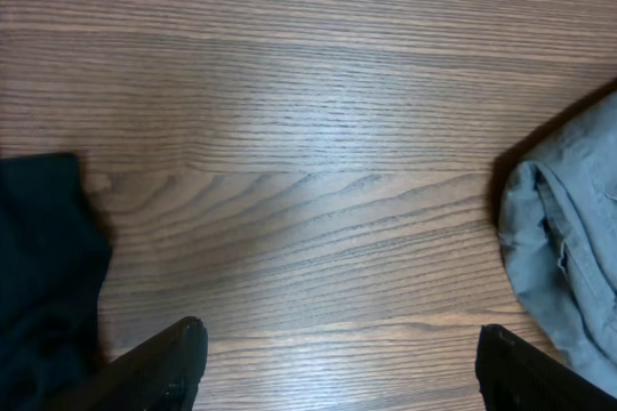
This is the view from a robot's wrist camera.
the grey cloth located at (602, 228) forward offset from the gripper tips along the approach axis: 18 cm
the grey cloth left-right offset from the fingertips: right by 20 cm
